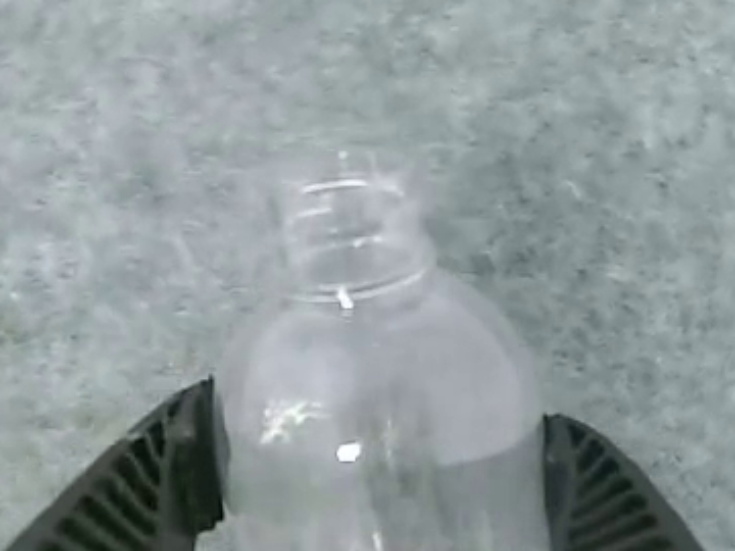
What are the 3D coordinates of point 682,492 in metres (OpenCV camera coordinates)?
(0.071, 0.049, 0.211)

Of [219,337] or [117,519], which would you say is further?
[219,337]

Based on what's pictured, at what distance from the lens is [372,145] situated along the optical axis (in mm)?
225

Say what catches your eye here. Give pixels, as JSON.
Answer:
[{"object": "clear bottle", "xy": [358, 254]}]

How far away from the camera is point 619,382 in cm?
21.5

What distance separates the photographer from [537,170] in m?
0.227

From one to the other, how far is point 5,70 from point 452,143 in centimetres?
11.2

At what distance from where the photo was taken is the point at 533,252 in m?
0.222

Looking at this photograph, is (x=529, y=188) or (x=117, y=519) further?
(x=529, y=188)

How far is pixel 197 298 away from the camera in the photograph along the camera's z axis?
21.4cm

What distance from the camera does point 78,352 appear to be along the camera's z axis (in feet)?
0.694

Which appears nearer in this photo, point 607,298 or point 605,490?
point 605,490

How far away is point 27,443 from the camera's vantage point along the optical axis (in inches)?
8.20

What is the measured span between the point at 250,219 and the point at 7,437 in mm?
74

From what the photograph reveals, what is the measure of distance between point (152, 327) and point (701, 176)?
0.137 metres

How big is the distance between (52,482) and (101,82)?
0.317 ft

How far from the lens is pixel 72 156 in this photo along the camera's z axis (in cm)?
22.3

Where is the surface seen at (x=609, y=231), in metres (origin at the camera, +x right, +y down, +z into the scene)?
(0.058, -0.011, 0.225)
